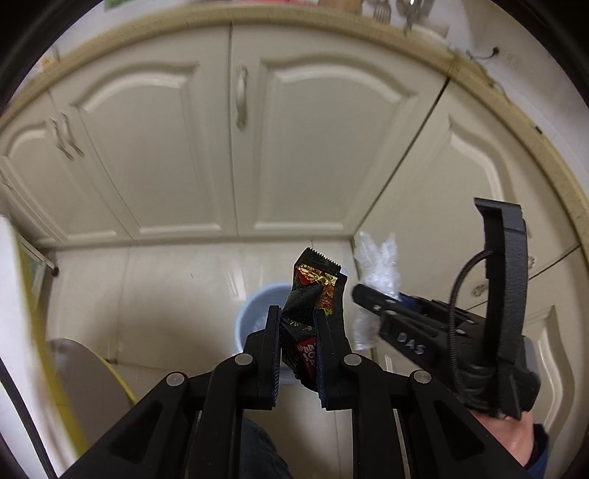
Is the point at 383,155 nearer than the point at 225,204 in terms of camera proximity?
Yes

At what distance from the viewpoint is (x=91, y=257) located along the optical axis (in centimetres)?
75.6

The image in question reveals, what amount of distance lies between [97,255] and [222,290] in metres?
0.612

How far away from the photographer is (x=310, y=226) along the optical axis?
76.8 centimetres

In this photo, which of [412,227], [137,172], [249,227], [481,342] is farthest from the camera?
[249,227]

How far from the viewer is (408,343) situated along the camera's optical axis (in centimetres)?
14.5

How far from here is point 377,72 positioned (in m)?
0.315

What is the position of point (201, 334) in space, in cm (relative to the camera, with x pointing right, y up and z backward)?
(-31.8, -23.8, -72.8)

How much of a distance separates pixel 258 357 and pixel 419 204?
624mm

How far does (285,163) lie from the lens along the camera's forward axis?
1.709 ft

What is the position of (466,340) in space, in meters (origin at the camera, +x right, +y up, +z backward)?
(0.109, -0.050, -0.122)

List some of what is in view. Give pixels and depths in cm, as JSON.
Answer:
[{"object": "crinkled black foil wrapper", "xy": [311, 294], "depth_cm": 13.9}]

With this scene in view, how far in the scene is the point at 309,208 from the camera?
689mm

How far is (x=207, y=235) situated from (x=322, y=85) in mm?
572

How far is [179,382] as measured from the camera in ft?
0.213

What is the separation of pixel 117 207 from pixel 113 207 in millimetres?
19

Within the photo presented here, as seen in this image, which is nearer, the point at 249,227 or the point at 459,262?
the point at 459,262

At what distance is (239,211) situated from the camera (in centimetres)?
66.3
